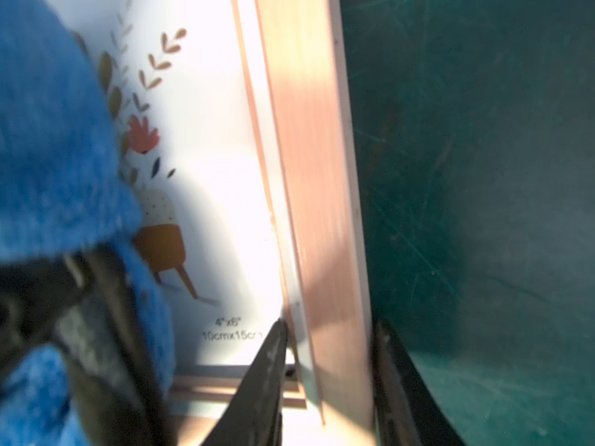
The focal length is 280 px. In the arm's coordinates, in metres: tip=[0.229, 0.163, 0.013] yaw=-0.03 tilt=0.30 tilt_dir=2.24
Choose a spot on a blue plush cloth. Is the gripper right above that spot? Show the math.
Blue plush cloth: at (24, 192)
Going straight down, the gripper lands at: (321, 353)
Error right in the picture ≈ -0.052 m
Error up in the picture ≈ 0.058 m
Picture right, in the arm's axes = (cos(yaw), sin(yaw)) = (cos(-0.03), sin(-0.03)) = (1.000, -0.030)
Picture up, in the arm's axes = (-sin(yaw), cos(yaw)) = (0.030, 1.000)
Move = error right * picture right + error up * picture up = -0.052 * (1.000, -0.030) + 0.058 * (0.030, 1.000) = (-0.050, 0.060) m
Target = tip + move = (0.229, 0.163) + (-0.050, 0.060) = (0.179, 0.223) m
Length of the move = sqrt((-0.050)^2 + 0.060^2) = 0.078 m
Lined up (within 0.02 m)? 0.078 >= 0.02, so no
